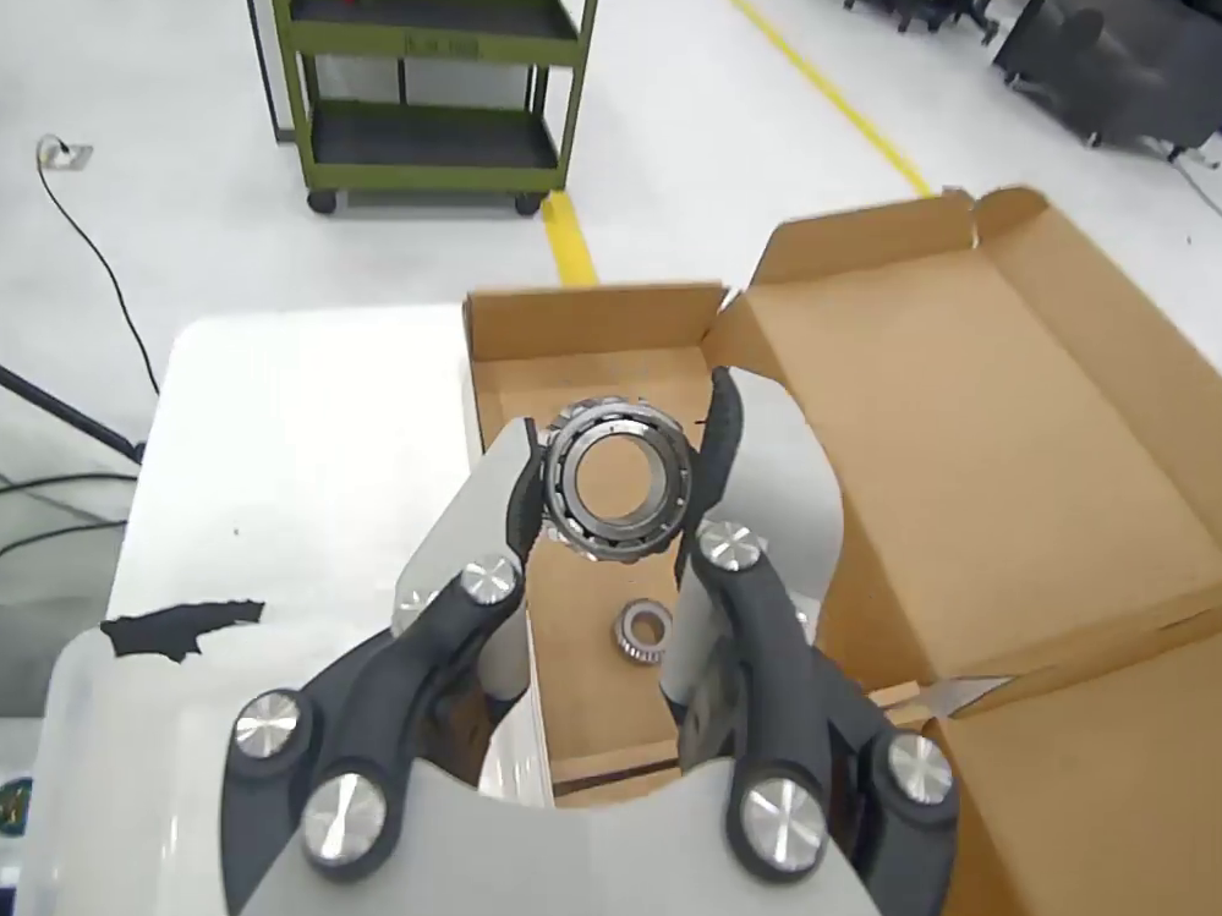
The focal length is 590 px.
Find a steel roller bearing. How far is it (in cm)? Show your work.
Location: (644, 531)
Opposite edges: (617, 398), (617, 560)
Size in pixels = 560 - 398 = 162 px
Physical size ≈ 3.3 cm
Depth = focal length × physical size / size in pixels = 590 × 3.3 / 162 = 12.0 cm
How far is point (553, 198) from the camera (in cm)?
155.6
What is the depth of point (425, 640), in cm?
7.8
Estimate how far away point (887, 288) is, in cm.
45.3
